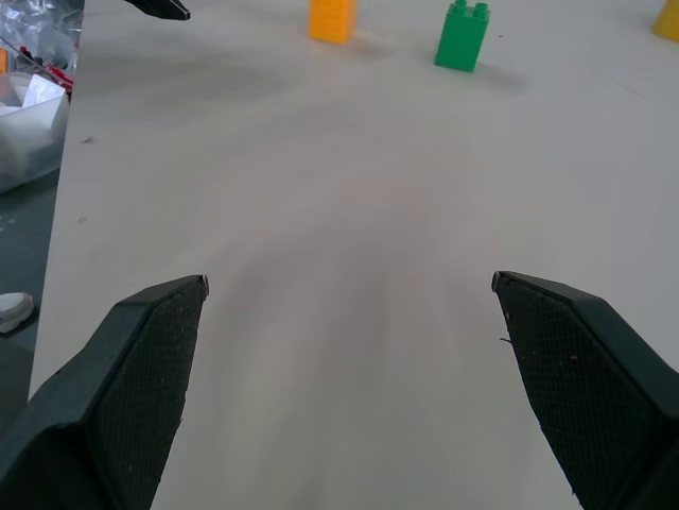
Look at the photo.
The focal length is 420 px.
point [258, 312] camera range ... 14.0 centimetres
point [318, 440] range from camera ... 11.3 centimetres
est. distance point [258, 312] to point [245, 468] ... 5.0 centimetres
